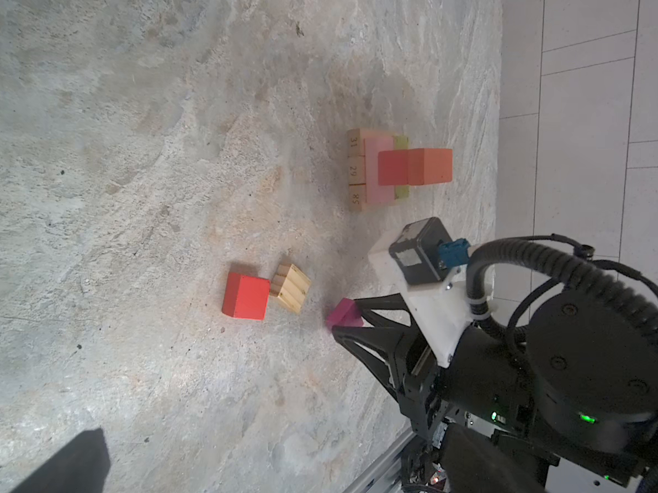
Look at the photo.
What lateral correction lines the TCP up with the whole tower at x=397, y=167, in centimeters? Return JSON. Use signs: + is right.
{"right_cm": 12.6}
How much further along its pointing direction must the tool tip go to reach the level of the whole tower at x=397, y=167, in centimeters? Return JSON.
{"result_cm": 30.2}
